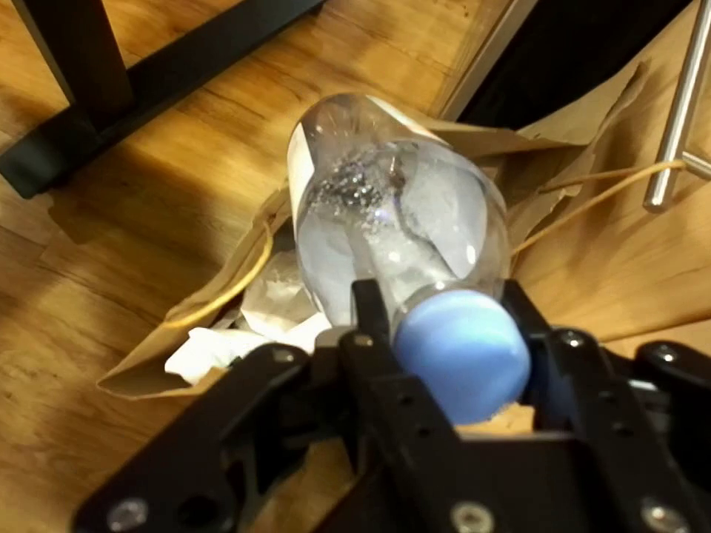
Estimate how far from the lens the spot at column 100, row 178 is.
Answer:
Roughly 0.88 m
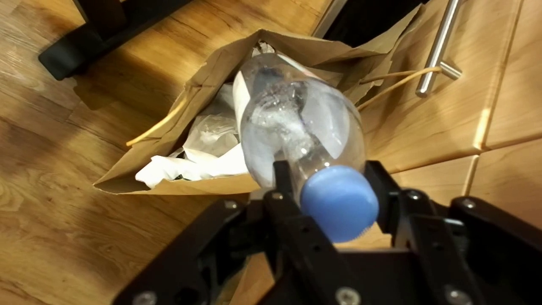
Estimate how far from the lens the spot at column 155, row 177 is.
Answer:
Roughly 0.40 m
